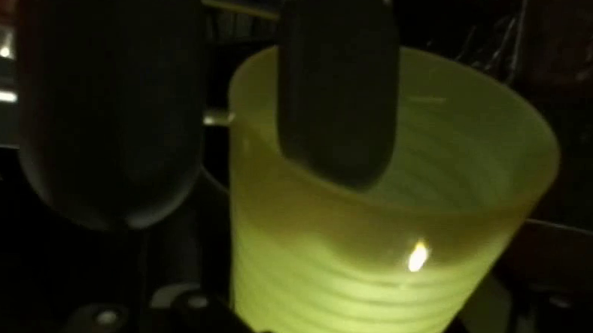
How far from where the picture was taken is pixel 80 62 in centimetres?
10.2

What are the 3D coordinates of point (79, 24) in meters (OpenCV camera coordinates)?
(-0.041, -0.027, 0.102)

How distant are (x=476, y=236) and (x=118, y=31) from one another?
85mm

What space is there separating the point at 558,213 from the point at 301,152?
139 mm

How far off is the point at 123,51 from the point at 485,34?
0.196m

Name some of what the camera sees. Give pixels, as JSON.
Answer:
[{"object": "cup", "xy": [357, 290]}]

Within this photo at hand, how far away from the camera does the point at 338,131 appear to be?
5.52 inches

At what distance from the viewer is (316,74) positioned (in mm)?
138

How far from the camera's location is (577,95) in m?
0.226

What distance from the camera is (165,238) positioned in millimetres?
313

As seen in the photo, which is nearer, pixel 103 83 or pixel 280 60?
pixel 103 83

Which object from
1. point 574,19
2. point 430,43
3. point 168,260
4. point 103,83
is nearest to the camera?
point 103,83

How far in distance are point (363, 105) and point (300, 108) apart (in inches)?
0.77

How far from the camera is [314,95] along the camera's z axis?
0.450ft

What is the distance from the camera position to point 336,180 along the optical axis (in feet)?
0.457

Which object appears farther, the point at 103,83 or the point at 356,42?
the point at 356,42

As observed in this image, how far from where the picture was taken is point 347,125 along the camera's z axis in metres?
0.142

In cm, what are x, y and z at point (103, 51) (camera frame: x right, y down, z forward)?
(-3.7, -2.2, 10.4)
